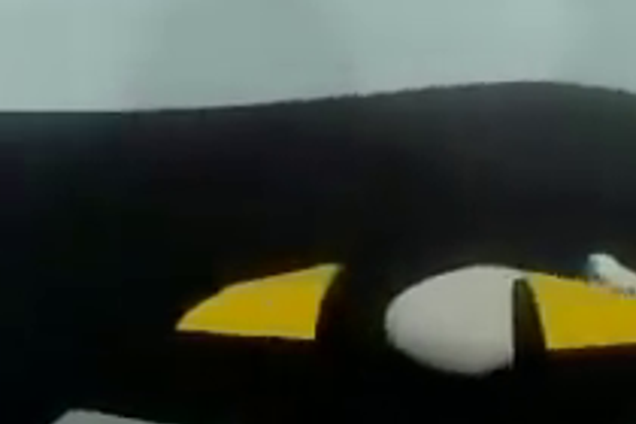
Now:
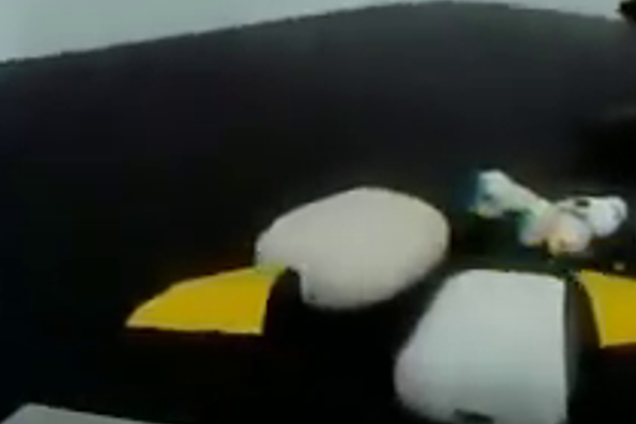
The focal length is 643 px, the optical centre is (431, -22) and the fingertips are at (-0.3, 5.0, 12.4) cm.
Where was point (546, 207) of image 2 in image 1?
out of view
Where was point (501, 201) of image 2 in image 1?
[608, 281]
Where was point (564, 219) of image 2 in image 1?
out of view
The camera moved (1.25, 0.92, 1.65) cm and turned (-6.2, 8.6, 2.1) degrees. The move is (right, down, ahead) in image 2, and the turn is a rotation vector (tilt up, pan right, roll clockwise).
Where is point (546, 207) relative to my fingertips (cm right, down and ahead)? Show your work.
Match in image 1: out of view, so can't triangulate
Depth by eye ≈ 22.1 cm
Right of the camera ≈ 4.2 cm
Down from the camera ≈ 8.3 cm
Offset = (right, down, depth) - fingertips = (4.2, 8.3, 22.1) - (-0.3, 5.0, 12.4) = (4.5, 3.3, 9.7) cm
Between the fingers? no
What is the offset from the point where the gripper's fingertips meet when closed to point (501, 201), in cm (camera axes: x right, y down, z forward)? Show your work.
Match in image 1: (608, 281)
Lens distortion: too large to triangulate
Depth by eye ≈ 23.9 cm
Right of the camera ≈ 2.7 cm
Down from the camera ≈ 8.7 cm
Offset = (right, down, depth) - fingertips = (2.7, 8.7, 23.9) - (-0.3, 5.0, 12.4) = (3.0, 3.7, 11.5) cm
Between the fingers? no
